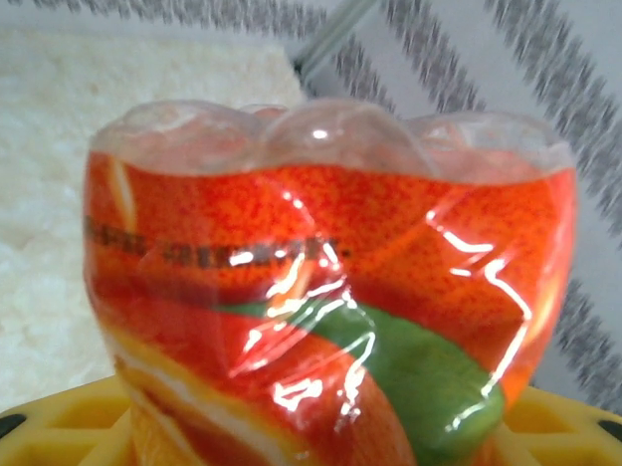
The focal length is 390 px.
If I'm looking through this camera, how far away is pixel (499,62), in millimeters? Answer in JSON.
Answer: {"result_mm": 564}
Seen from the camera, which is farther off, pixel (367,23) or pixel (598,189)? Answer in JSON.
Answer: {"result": "pixel (367,23)"}
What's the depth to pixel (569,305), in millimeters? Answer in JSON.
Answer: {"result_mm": 581}
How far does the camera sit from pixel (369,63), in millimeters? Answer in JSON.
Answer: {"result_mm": 708}
